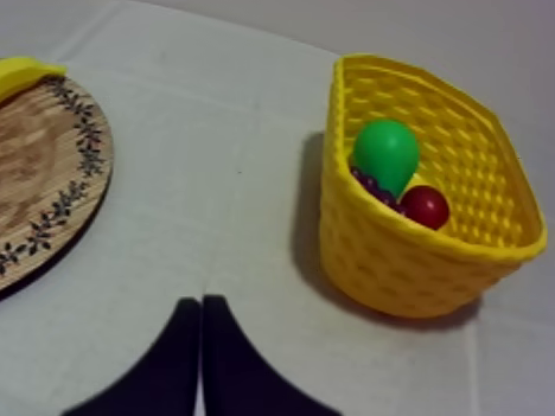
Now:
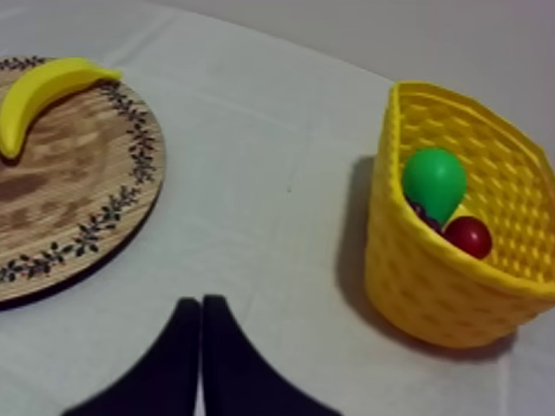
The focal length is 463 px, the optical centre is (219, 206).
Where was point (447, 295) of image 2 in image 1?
[403, 266]
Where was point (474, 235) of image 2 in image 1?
[431, 204]
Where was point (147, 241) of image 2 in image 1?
[100, 234]
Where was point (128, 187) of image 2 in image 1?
[77, 182]
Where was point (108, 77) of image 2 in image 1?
[53, 73]
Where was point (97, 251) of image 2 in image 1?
[50, 248]
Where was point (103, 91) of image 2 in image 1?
[49, 87]
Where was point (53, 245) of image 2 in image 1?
[7, 246]
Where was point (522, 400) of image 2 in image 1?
[492, 365]
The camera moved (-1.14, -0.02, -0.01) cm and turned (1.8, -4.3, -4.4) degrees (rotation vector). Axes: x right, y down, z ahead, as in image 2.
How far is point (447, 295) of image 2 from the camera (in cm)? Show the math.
In image 1: (403, 266)
Lens distortion: too large to triangulate
Estimated depth ≈ 26.3 cm
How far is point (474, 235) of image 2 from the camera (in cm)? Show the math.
In image 1: (431, 204)
Lens distortion: too large to triangulate
Estimated depth ≈ 35.3 cm
